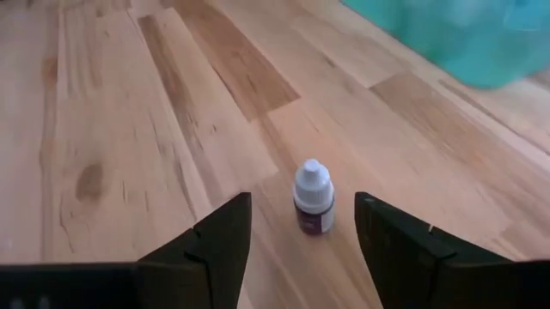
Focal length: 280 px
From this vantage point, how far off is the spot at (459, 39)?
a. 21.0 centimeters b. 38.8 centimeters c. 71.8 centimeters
a
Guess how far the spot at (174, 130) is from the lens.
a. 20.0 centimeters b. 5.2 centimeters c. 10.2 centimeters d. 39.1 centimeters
a
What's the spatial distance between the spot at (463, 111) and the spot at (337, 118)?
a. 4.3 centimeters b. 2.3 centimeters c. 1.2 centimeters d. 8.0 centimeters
d
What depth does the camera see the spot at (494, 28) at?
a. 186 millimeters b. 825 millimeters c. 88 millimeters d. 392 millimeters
a
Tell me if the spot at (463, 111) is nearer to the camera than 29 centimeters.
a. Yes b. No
a
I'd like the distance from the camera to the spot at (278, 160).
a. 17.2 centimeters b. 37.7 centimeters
a
